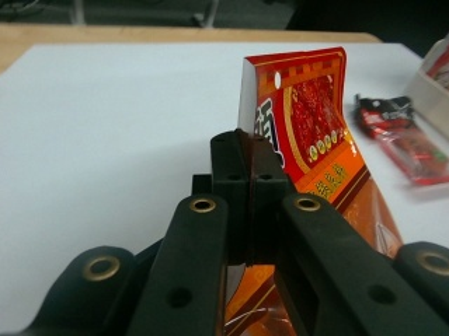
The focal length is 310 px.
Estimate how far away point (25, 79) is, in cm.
28.9
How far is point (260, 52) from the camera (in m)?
0.455
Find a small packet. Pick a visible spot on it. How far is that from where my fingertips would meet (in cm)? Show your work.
Where the fingertips would meet: at (232, 154), depth ~ 10.8 cm
Small packet: at (385, 115), depth ~ 41.4 cm
Forward = object depth - fingertip depth = 41.4 - 10.8 = 30.6 cm
Right of the fingertips ~ 22.2 cm
Down from the fingertips ~ -6.8 cm
Straight-line distance = sqrt(forward**2 + right**2 + down**2) = sqrt(30.6**2 + 22.2**2 + (-6.8)**2) = 38.4 cm
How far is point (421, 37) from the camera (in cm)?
111.5
